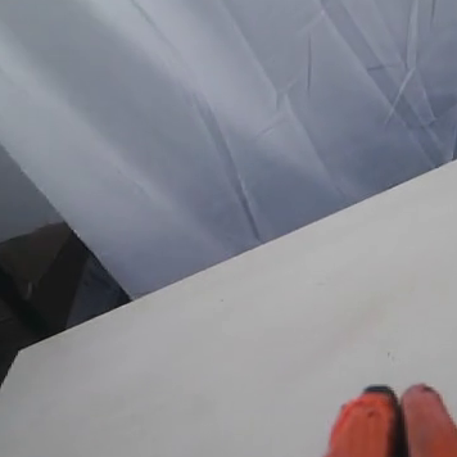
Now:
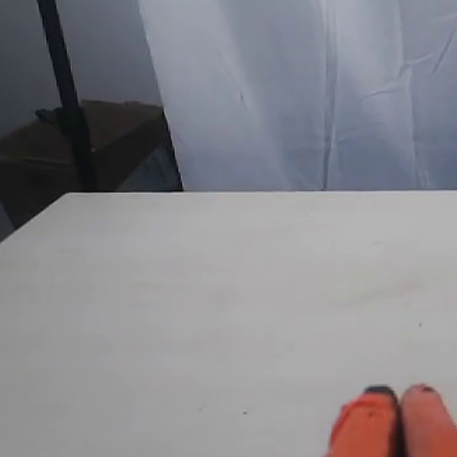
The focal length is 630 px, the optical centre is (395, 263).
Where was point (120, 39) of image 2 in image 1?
[3, 176]
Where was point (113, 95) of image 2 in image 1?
[23, 229]
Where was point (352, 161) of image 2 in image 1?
[271, 200]
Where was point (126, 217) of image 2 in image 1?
[82, 353]
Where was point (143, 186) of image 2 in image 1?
[90, 302]
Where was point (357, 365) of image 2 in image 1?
hidden
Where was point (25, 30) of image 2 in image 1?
out of view
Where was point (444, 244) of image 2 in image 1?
[383, 258]
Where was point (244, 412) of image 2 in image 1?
out of view
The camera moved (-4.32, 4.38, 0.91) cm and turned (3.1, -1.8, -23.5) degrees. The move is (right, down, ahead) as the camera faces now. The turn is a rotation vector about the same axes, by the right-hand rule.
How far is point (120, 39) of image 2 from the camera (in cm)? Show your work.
Same point in image 1: (3, 176)
Lens distortion: too large to triangulate
Depth ~ 93.0 cm
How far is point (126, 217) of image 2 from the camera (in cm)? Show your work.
Same point in image 1: (82, 353)
Lens distortion: small
Without the rotation = (82, 353) rotated by (-3.1, 1.8, 23.5) degrees = (88, 258)
Parallax in y = 258 - 217 = 41 px
Pixels from centre = 258 - 263 = -5 px
Depth = (focal length * move down - pixels from centre * move ahead) / parallax = (630 * 4.38 - (-5) * 0.91) / 41 = (2759.4 - (-4.55)) / 41 = 2763.95 / 41 = 67.4 cm
